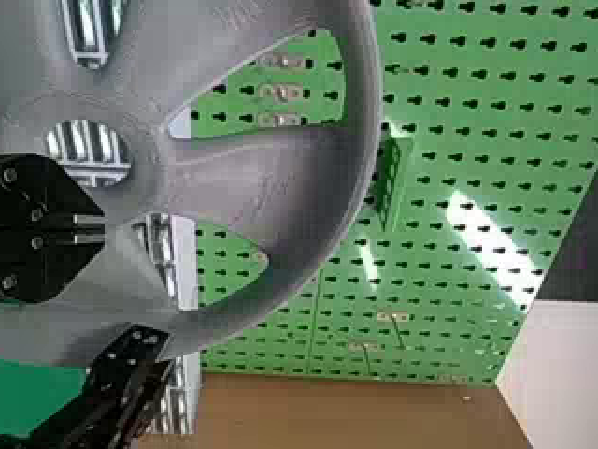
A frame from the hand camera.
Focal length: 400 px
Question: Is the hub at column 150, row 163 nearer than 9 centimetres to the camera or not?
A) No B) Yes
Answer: A) No

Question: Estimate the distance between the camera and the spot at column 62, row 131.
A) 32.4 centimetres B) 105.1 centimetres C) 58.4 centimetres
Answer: C) 58.4 centimetres

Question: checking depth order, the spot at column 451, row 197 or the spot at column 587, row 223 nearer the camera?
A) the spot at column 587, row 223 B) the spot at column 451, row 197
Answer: B) the spot at column 451, row 197

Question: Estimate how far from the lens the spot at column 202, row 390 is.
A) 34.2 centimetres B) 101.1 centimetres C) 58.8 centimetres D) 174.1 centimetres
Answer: B) 101.1 centimetres

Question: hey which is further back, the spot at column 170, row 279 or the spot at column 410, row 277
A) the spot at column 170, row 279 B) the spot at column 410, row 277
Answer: B) the spot at column 410, row 277

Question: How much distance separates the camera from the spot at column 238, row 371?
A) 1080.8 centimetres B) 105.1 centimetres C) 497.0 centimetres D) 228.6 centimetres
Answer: B) 105.1 centimetres

